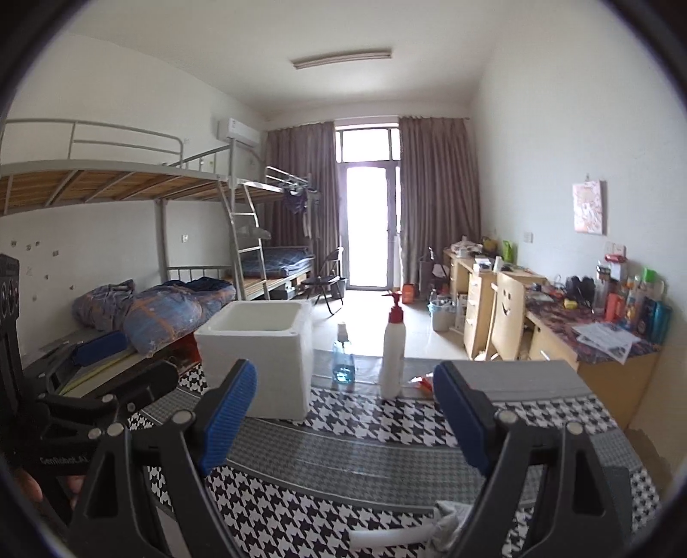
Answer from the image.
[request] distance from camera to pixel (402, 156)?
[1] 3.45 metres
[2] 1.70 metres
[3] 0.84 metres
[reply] [1] 3.45 metres
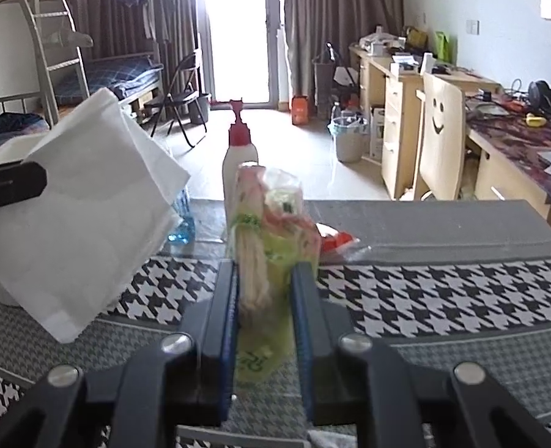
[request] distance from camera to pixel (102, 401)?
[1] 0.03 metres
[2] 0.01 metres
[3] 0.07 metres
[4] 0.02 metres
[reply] [3] 0.07 metres
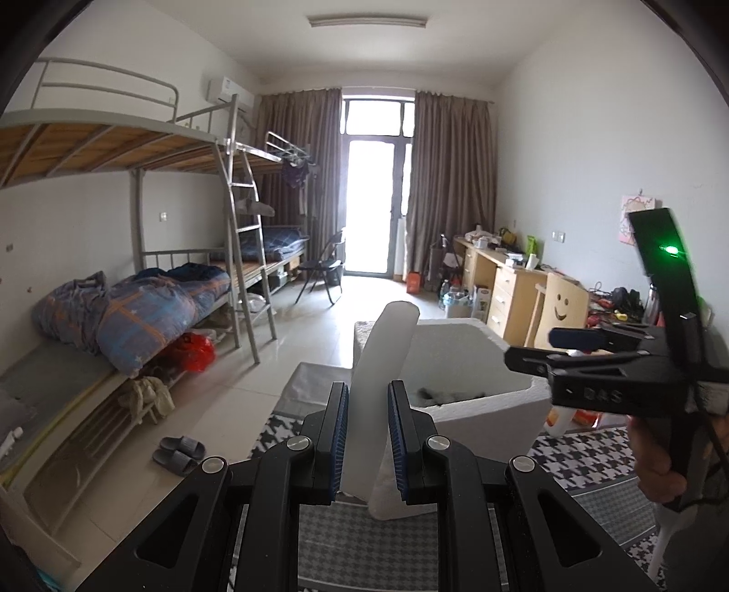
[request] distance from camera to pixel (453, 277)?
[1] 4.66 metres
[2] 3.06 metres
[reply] [2] 3.06 metres
